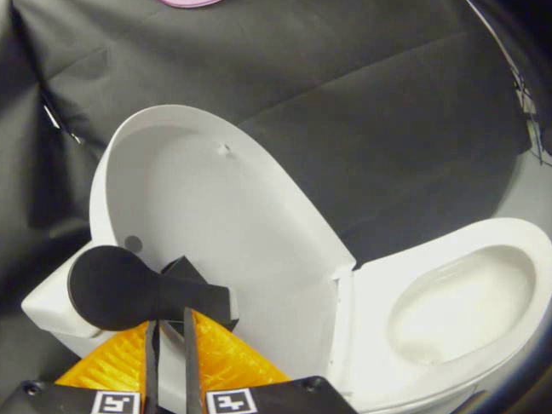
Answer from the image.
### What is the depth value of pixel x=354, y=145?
around 61.4 cm

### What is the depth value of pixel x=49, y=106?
around 46.6 cm

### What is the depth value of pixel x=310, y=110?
around 57.6 cm

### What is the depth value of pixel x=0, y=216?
around 28.4 cm

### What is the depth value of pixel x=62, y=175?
around 45.4 cm

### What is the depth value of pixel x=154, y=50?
around 47.8 cm

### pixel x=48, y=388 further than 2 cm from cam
yep

